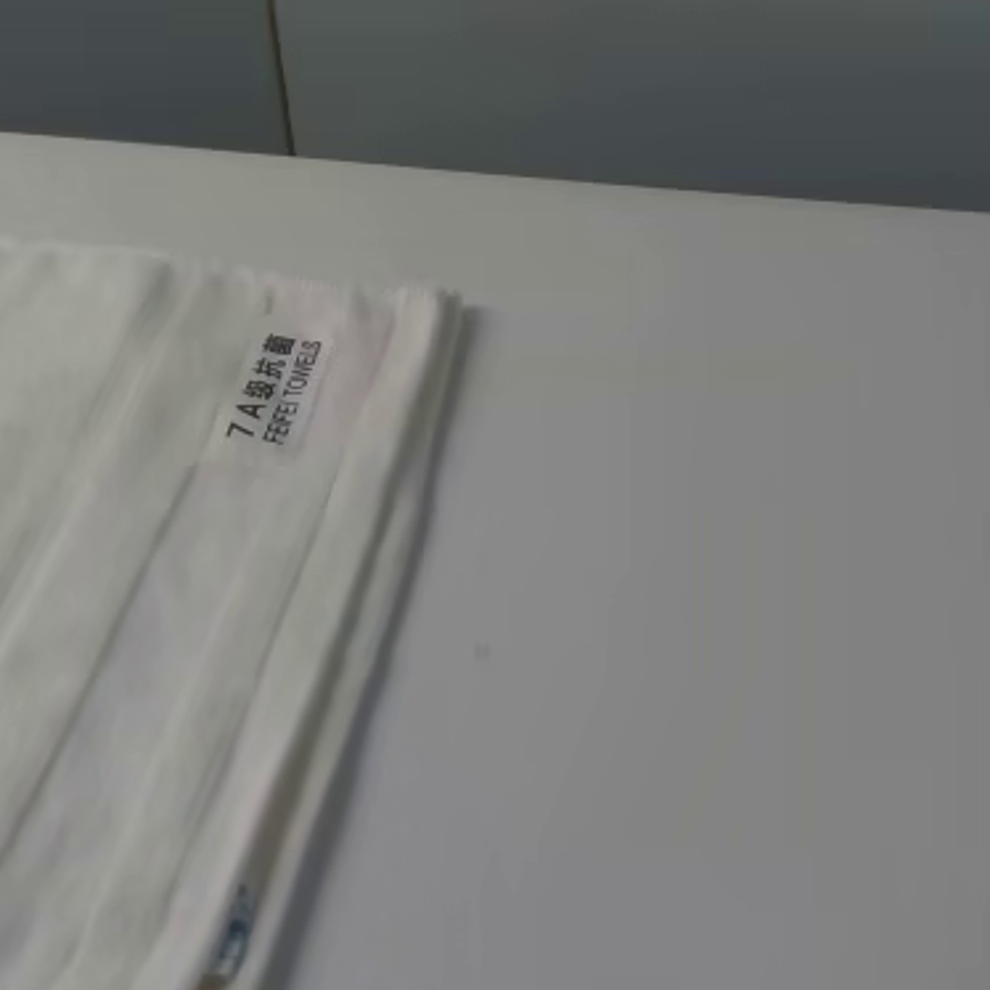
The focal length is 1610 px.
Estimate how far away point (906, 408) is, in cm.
55.4
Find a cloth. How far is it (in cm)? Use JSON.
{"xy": [83, 504], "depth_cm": 51.4}
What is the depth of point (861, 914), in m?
0.429
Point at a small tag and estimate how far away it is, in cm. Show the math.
Position in the image: (271, 403)
Endpoints: (239, 384), (312, 406)
Apparent size = √((312 − 239)² + (406 − 384)²) = 76 px
Real size ≈ 2.7 cm
Distance = focal length × real size / apparent size = 1610 × 2.7 / 76 = 57.2 cm
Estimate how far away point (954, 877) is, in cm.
43.6
